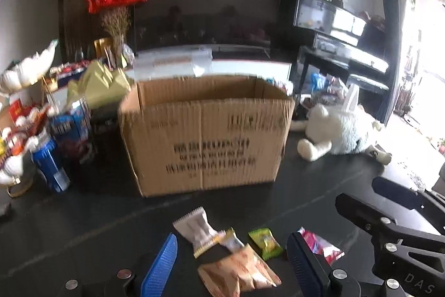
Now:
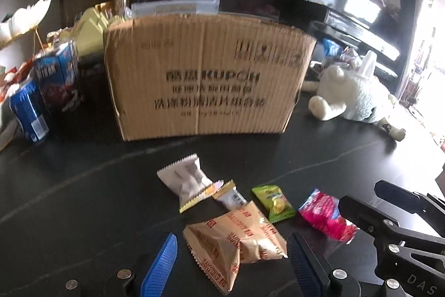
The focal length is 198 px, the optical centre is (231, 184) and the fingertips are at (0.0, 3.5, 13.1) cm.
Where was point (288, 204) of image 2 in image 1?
[277, 244]
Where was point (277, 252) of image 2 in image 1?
[267, 282]
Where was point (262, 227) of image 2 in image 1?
[255, 264]
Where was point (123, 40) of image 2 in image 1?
[136, 121]
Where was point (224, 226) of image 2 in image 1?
[227, 265]
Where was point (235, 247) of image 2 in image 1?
[235, 280]
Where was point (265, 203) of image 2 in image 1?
[259, 244]
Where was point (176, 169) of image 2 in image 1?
[188, 222]
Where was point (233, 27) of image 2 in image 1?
[224, 106]
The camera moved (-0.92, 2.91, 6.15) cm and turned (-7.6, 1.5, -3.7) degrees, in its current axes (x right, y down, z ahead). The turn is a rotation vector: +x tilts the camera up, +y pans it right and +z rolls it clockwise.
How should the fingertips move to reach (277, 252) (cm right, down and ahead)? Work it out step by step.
Match in image 1: (267, 282)
Lens distortion: large, but it has little effect on this depth
Without the rotation = (267, 282) rotated by (7.6, -1.5, 3.7) degrees = (255, 253)
Parallax in x = 255 − 277 = -22 px
Pixels from centre = 255 − 231 = 24 px
Depth = (focal length × move right − pixels from centre × move ahead) / parallax = (198 × (-0.92) − 24 × 6.15) / (-22) = (-182.16 − 147.6) / (-22) = -329.76 / (-22) = 15.0 cm
Right of the camera ≈ 3.7 cm
Down from the camera ≈ 5.5 cm
Offset = (right, down, depth) − fingertips = (3.7, 5.5, 15.0) − (0.0, 3.5, 13.1) = (3.7, 2.0, 1.9) cm
If I closed now, would that point be between the fingertips? no
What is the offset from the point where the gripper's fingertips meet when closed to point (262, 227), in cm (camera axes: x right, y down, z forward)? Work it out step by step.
Match in image 1: (255, 264)
Lens distortion: small
Without the rotation = (255, 264) rotated by (7.6, -1.5, 3.7) degrees = (245, 236)
Parallax in x = 245 − 262 = -17 px
Pixels from centre = 245 − 231 = 14 px
Depth = (focal length × move right − pixels from centre × move ahead) / parallax = (198 × (-0.92) − 14 × 6.15) / (-17) = (-182.16 − 86.1) / (-17) = -268.26 / (-17) = 15.8 cm
Right of the camera = (x − centre x) × depth / focal length = (262 − 231) × 15.8 / 198 = 2.5 cm
Down from the camera = (y − centre y) × depth / focal length = (227 − 184) × 15.8 / 198 = 3.4 cm
Offset = (right, down, depth) − fingertips = (2.5, 3.4, 15.8) − (0.0, 3.5, 13.1) = (2.5, -0.1, 2.7) cm
If I closed now, would that point be between the fingertips? no
